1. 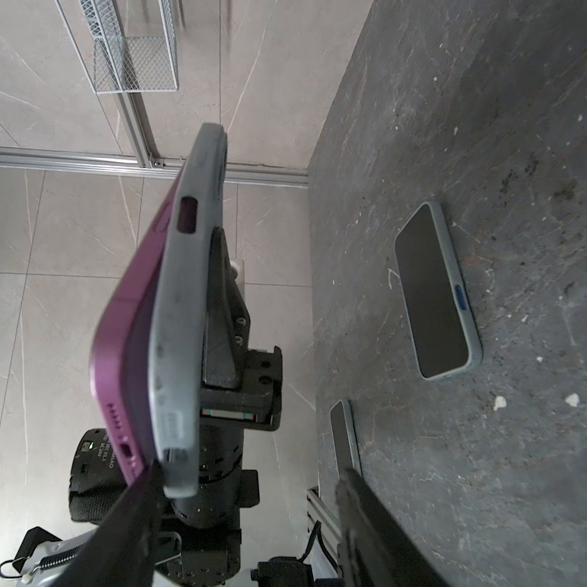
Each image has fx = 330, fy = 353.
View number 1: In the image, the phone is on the right.
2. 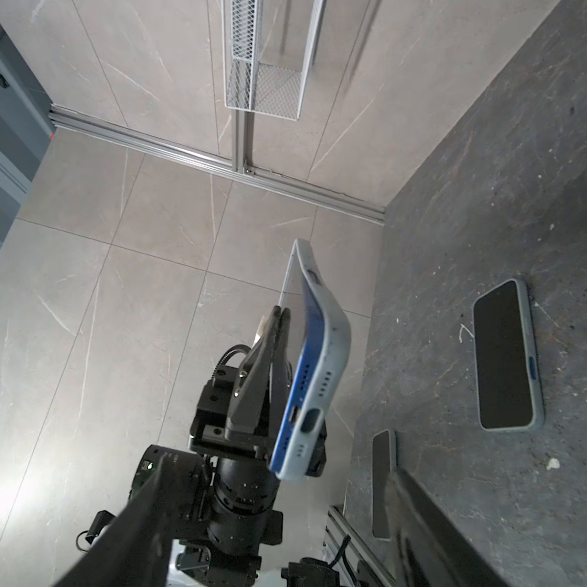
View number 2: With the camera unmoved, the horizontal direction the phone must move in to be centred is left.
